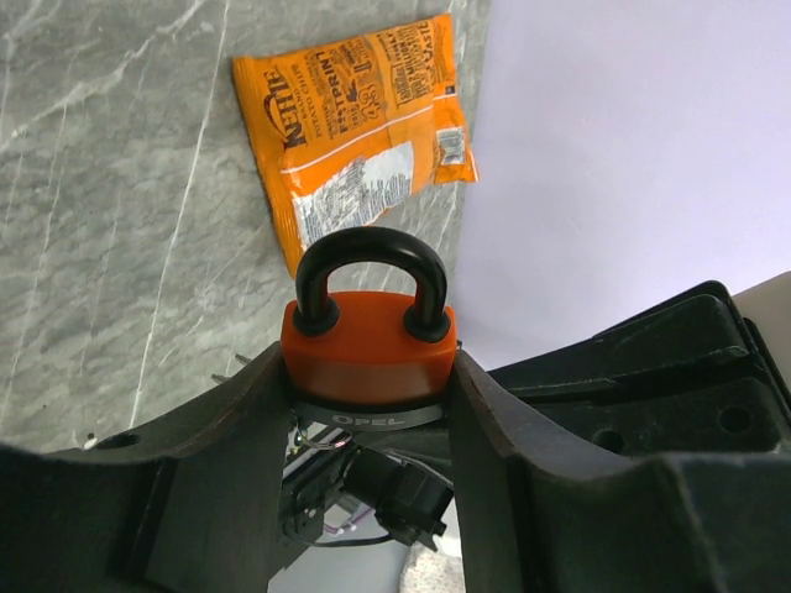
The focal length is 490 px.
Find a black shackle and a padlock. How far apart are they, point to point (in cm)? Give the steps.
Black shackle: pixel (363, 243), depth ≈ 10.2 cm
Padlock: pixel (368, 355), depth ≈ 11.7 cm
Difference in the image plane ≈ 2.5 cm
Depth difference = 11.7 − 10.2 = 1.5 cm
Total distance = √(difference in the image plane² + depth difference²) = √(2.5² + 1.5²) = 2.9 cm
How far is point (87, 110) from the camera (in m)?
0.257
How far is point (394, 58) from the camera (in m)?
0.412
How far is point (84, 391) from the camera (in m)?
0.302
